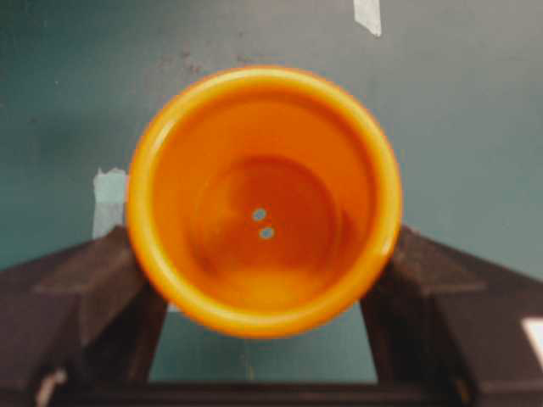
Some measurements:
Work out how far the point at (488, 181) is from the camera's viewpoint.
roughly 23.5 centimeters
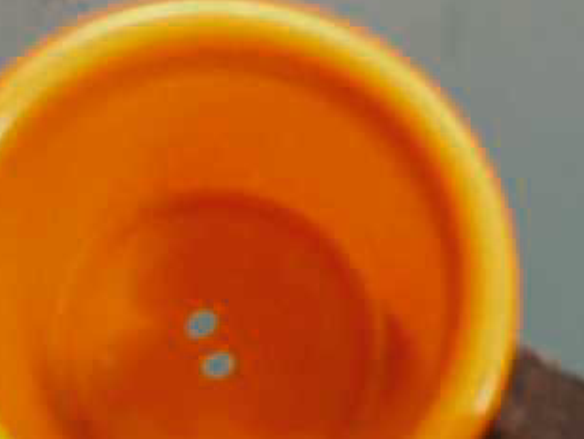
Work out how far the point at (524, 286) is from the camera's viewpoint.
roughly 23.6 centimeters
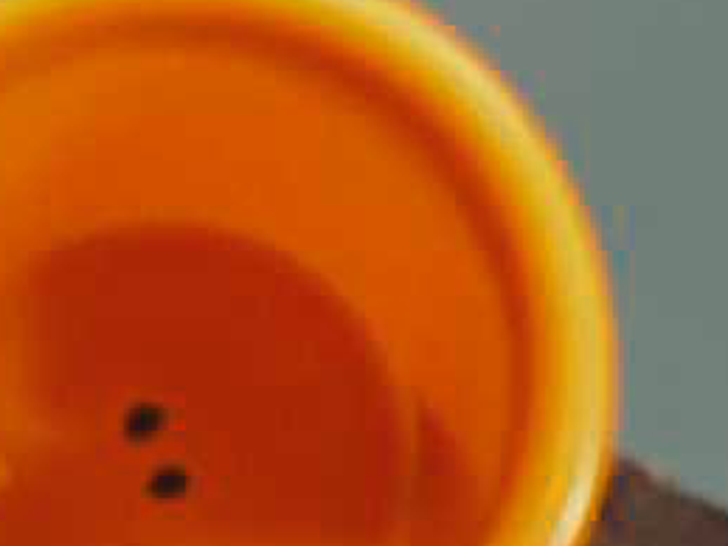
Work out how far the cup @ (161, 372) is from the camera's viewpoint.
roughly 15.5 centimeters
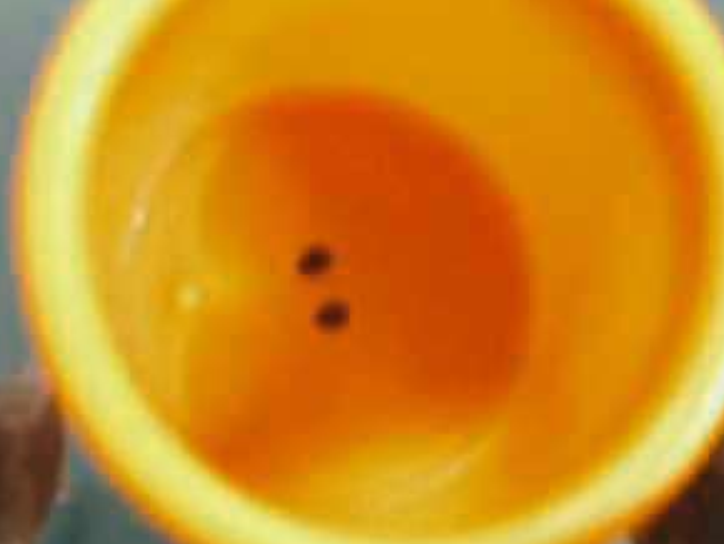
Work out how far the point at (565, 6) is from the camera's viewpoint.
roughly 13.7 centimeters
